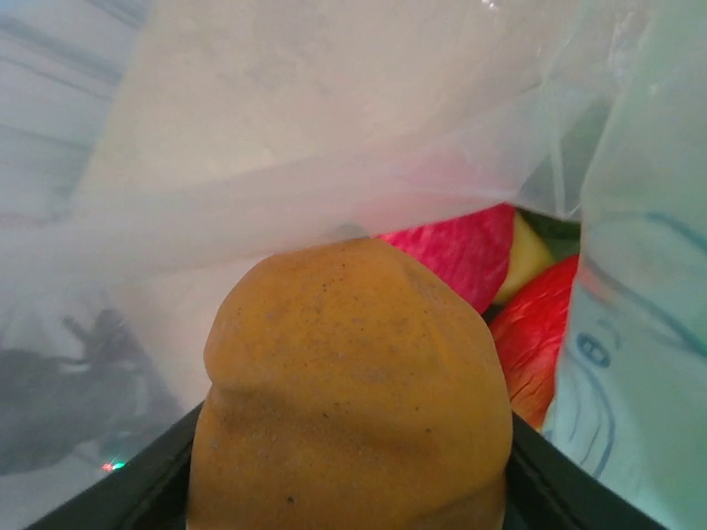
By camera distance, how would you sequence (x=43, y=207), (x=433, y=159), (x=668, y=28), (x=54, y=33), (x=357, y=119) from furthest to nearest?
(x=43, y=207), (x=54, y=33), (x=357, y=119), (x=433, y=159), (x=668, y=28)

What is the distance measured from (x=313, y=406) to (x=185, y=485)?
2.5cm

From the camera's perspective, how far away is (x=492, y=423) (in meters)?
0.075

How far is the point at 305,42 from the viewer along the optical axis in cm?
34.0

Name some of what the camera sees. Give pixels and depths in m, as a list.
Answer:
- orange food (348, 398): 0.071 m

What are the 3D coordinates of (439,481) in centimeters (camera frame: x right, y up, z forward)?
(1.4, -3.5, 6.9)

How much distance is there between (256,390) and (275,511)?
0.061 feet

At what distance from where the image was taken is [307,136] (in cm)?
33.3

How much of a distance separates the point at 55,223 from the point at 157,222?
22.6 centimetres

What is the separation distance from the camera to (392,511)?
2.62 inches

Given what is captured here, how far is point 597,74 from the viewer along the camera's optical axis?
225mm

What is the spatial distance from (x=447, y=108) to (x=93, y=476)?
1.645 feet

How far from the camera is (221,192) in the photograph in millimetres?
384

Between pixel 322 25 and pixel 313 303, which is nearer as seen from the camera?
pixel 313 303

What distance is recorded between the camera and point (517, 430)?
0.255 feet

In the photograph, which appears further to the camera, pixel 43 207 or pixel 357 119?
pixel 43 207

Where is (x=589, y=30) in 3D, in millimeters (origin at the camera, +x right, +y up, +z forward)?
(127, 124, 230)

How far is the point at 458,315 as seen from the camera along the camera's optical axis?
8.6 cm
